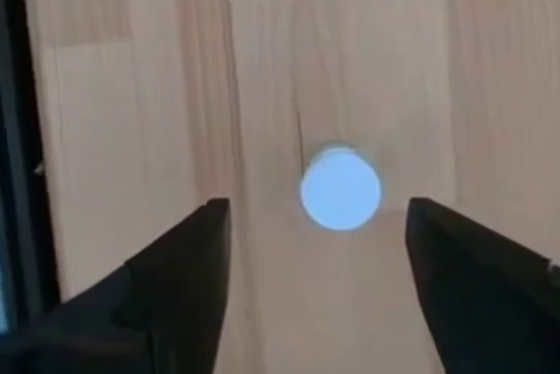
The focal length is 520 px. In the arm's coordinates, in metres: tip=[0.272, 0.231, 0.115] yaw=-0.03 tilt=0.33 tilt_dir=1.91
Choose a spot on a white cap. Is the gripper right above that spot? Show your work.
White cap: pixel (341, 185)
Spot straight below the gripper: (339, 179)
Gap right in the picture ~ 0.000 m
Gap up in the picture ~ -0.002 m
Picture right, in the arm's axes = (cos(yaw), sin(yaw)) = (cos(-0.03), sin(-0.03)) = (1.000, -0.030)
Picture up, in the arm's axes = (-sin(yaw), cos(yaw)) = (0.030, 1.000)
Move = gap right * picture right + gap up * picture up = 0.000 * (1.000, -0.030) + (-0.002) * (0.030, 1.000) = (0.000, -0.002) m
New position = tip + move = (0.272, 0.231) + (0.000, -0.002) = (0.272, 0.229) m
Distance to move = sqrt(0.000**2 + (-0.002)**2) = 0.002 m
Lined up (within 0.02 m)? 0.002 < 0.02, so yes
